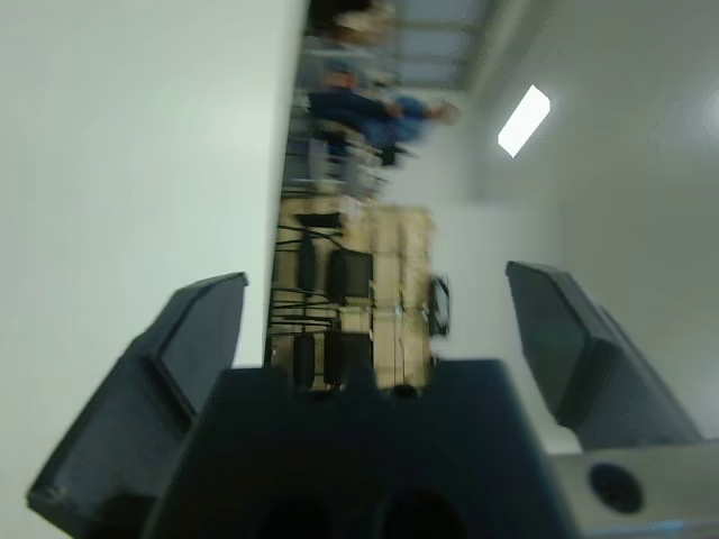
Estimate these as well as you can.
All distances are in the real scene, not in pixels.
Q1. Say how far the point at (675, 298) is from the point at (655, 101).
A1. 4.9 ft

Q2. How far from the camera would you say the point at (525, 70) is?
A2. 12.0 ft

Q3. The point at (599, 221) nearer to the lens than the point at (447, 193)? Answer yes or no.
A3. Yes

